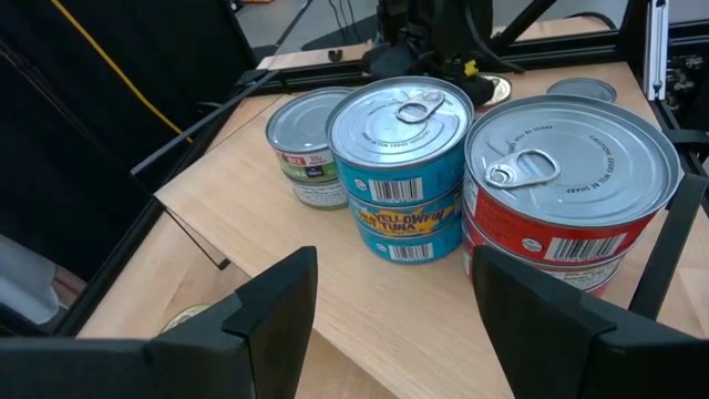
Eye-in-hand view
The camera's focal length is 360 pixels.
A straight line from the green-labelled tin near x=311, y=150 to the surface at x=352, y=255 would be 3 inches long.
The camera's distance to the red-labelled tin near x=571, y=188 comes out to 6 inches.
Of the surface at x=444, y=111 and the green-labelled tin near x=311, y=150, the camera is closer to the surface at x=444, y=111.
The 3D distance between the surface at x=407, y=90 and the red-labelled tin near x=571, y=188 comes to 5 inches.
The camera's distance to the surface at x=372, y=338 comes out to 9 inches.
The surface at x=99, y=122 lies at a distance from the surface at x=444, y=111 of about 77 inches.
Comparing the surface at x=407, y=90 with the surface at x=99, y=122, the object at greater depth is the surface at x=99, y=122.
